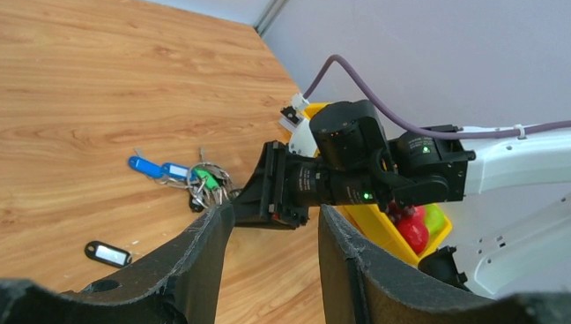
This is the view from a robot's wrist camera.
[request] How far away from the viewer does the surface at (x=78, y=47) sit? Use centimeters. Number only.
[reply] 56.1
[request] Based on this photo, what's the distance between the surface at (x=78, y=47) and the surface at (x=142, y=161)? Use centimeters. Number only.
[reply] 22.2
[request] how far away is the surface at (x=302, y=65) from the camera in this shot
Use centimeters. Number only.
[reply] 103.0
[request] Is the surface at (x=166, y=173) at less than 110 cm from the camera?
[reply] Yep.
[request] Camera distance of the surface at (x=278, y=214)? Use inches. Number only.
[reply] 17.7
